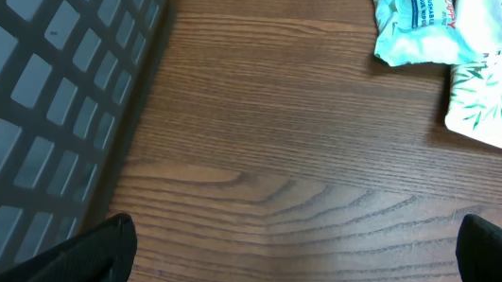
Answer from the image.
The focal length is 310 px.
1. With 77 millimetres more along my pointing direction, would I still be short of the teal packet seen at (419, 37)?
Yes.
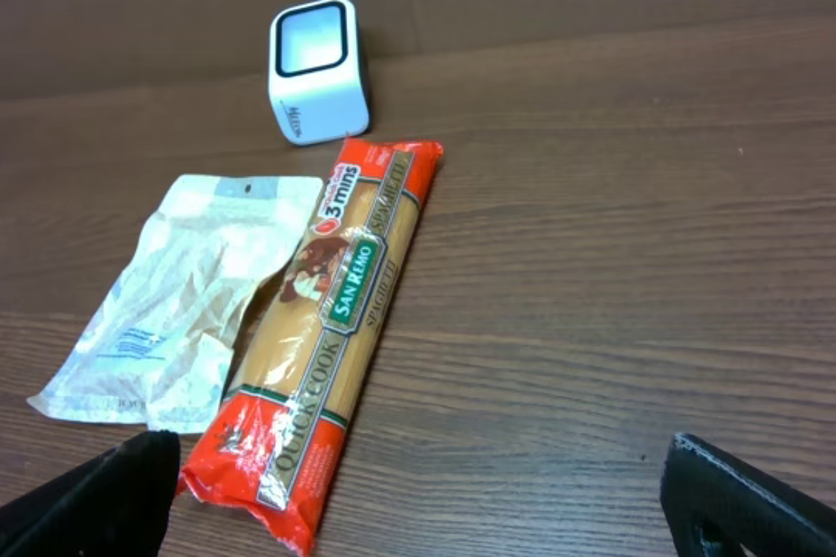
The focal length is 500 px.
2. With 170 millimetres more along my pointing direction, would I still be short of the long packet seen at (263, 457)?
No.
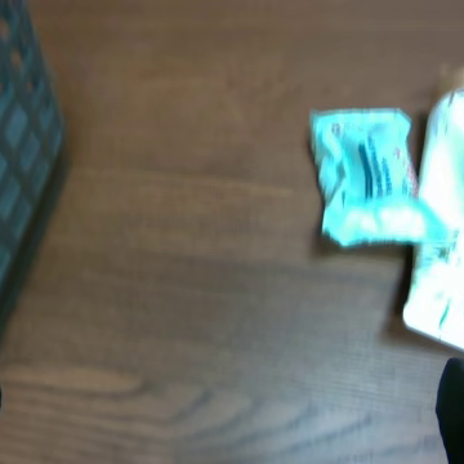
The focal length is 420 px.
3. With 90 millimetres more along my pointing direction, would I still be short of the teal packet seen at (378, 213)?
Yes.
